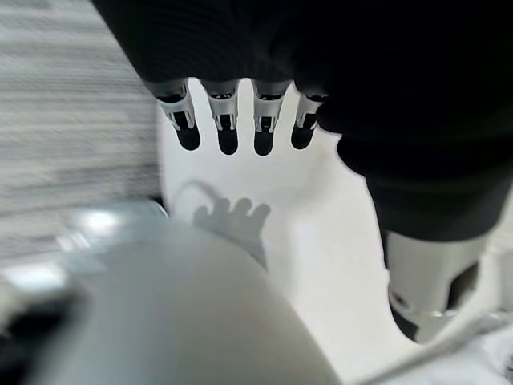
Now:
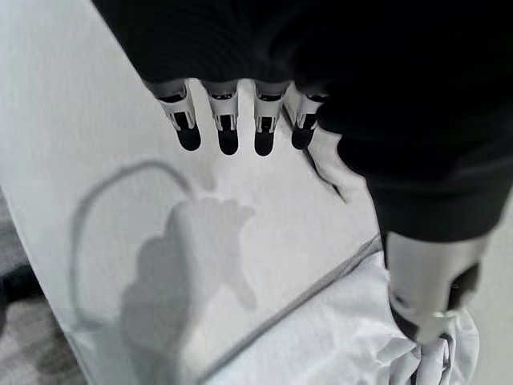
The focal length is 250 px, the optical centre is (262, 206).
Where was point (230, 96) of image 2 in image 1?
on the gripper
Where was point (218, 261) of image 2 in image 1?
[318, 308]
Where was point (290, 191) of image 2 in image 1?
hidden
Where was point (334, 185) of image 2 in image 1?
hidden
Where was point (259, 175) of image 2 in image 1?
[367, 234]
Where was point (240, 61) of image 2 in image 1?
on the gripper
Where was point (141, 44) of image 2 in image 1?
on the gripper
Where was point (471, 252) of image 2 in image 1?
on the gripper
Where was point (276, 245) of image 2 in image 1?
[371, 304]
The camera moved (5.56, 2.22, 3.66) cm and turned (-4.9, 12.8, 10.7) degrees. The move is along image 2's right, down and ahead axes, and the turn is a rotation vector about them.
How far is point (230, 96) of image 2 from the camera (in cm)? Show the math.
Same point in image 1: it moves with the camera, so can't triangulate
Depth by eye ≈ 13.4 cm
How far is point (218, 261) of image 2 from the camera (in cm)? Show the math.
Same point in image 1: (318, 308)
Lens distortion: small
With the camera's turn undone = (318, 308) rotated by (4.9, -12.8, -10.7) degrees = (276, 275)
Disparity in x = 276 − 218 = 58 px
Pixels from centre = 276 − 262 = 14 px
Depth = (focal length × move right − pixels from centre × move ahead) ÷ disparity = (250 × 5.56 − 14 × 3.66) ÷ 58 = (1390 − 51.24) ÷ 58 = 1338.76 ÷ 58 = 23.1 cm
